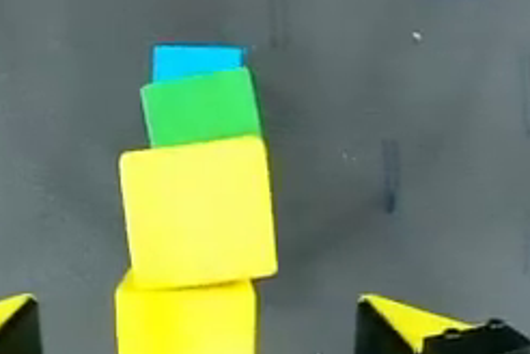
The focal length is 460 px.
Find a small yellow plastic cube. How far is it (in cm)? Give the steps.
Location: (197, 199)
Edge pixels: (125, 222), (270, 205)
Apparent size = √((270 − 125)² + (222 − 205)²) = 146 px
True size ≈ 3.0 cm
Distance = focal length × true size ÷ apparent size = 460 × 3.0 ÷ 146 = 9.5 cm
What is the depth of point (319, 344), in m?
0.178
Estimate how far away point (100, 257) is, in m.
0.178
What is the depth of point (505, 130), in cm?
18.3
